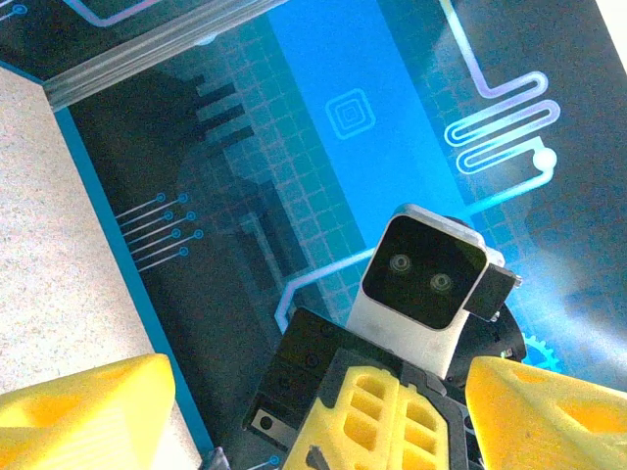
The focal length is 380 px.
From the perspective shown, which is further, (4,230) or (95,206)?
(95,206)

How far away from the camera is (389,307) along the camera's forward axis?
163 millimetres

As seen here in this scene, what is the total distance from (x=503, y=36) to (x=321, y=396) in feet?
2.47

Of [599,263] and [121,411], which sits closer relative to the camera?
[121,411]

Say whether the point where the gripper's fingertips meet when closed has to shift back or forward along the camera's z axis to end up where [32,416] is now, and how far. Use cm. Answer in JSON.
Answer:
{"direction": "back", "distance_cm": 2.5}

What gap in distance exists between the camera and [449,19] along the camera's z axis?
67.2cm

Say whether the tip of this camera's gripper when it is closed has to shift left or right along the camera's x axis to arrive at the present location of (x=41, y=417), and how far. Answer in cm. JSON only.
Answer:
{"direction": "left", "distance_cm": 5.2}

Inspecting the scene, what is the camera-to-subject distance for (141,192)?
71.6 centimetres

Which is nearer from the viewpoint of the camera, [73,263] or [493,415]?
[493,415]

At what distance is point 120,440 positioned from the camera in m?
0.07

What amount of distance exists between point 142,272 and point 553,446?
750 mm

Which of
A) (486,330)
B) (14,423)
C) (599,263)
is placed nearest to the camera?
(14,423)

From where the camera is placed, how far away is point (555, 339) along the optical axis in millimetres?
673

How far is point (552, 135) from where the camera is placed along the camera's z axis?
26.10 inches

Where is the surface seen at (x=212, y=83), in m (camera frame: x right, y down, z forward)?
(-0.188, -0.279, 0.703)

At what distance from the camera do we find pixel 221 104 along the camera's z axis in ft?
2.31

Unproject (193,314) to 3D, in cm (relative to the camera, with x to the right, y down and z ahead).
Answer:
(-22.5, 15.0, 71.3)

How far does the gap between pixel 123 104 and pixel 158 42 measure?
0.431ft

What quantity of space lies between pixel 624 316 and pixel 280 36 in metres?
0.79

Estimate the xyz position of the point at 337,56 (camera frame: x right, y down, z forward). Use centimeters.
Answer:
(4.4, -32.3, 68.8)

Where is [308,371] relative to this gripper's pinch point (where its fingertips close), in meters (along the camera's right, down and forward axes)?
(-0.004, 0.026, 0.073)

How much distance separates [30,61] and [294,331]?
72.7 cm

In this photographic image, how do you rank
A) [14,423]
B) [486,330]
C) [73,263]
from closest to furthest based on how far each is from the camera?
[14,423] < [486,330] < [73,263]

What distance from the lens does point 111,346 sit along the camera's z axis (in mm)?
549

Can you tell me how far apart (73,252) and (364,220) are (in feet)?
1.54

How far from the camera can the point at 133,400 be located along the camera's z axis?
7.5 centimetres

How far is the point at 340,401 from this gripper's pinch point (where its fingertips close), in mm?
34
